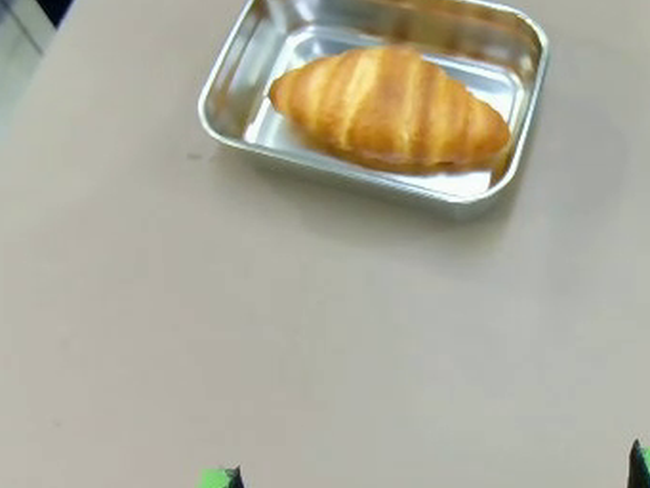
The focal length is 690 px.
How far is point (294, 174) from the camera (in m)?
0.424
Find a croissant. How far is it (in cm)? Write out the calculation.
Position in the image: (382, 109)
Endpoints: (279, 109), (492, 109)
Span in the image = 492 - 279 = 213 px
Actual span ≈ 12.9 cm
Distance from the camera = focal length * actual span / span in the image = 690 * 12.9 / 213 = 41.8 cm
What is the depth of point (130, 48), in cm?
45.9
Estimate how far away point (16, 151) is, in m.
0.442
